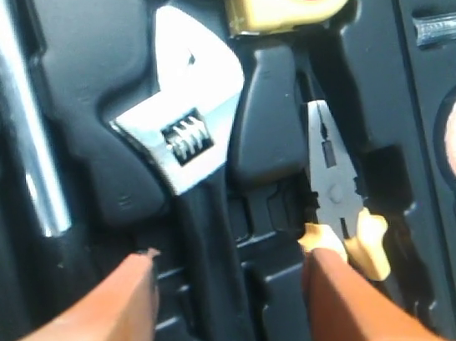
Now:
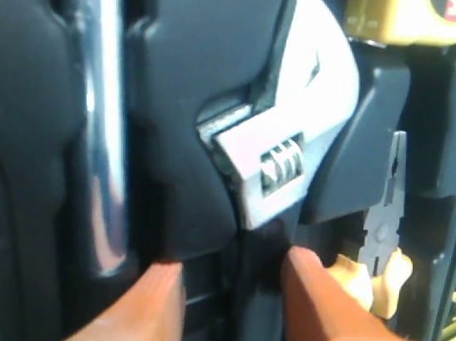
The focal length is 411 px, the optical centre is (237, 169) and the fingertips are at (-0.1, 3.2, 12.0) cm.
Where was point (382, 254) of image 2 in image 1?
[348, 215]
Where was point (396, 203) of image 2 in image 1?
[342, 165]
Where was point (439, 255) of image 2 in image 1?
[410, 206]
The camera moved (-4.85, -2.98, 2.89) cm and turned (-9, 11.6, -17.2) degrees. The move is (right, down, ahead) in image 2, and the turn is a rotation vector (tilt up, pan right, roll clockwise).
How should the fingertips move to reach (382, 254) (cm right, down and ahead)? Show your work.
In image 1: (348, 215)
Lens distortion: small
Without the rotation = (348, 215) rotated by (9, -11.6, 17.2) degrees = (254, 168)
Parallax in x = 254 - 382 = -128 px
Pixels from centre = 254 - 237 = 17 px
Depth = (focal length * move right - pixels from centre * move ahead) / parallax = (411 * (-4.85) - 17 * 2.89) / (-128) = (-1993.35 - 49.13) / (-128) = -2042.48 / (-128) = 16.0 cm
Right of the camera = (x - centre x) * depth / focal length = (382 - 237) * 16.0 / 411 = 5.6 cm
Down from the camera = (y - centre y) * depth / focal length = (254 - 169) * 16.0 / 411 = 3.3 cm
Offset = (right, down, depth) - fingertips = (5.6, 3.3, 16.0) - (-0.1, 3.2, 12.0) = (5.7, 0.1, 4.0) cm
Between the fingers? no
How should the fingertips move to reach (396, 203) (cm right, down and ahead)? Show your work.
In image 1: (342, 165)
Lens distortion: small
Without the rotation = (342, 165) rotated by (9, -11.6, 17.2) degrees = (264, 120)
Parallax in x = 264 - 396 = -132 px
Pixels from centre = 264 - 237 = 27 px
Depth = (focal length * move right - pixels from centre * move ahead) / parallax = (411 * (-4.85) - 27 * 2.89) / (-132) = (-1993.35 - 78.03) / (-132) = -2071.38 / (-132) = 15.7 cm
Right of the camera = (x - centre x) * depth / focal length = (396 - 237) * 15.7 / 411 = 6.1 cm
Down from the camera = (y - centre y) * depth / focal length = (203 - 169) * 15.7 / 411 = 1.3 cm
Offset = (right, down, depth) - fingertips = (6.1, 1.3, 15.7) - (-0.1, 3.2, 12.0) = (6.2, -1.9, 3.7) cm
Between the fingers? no
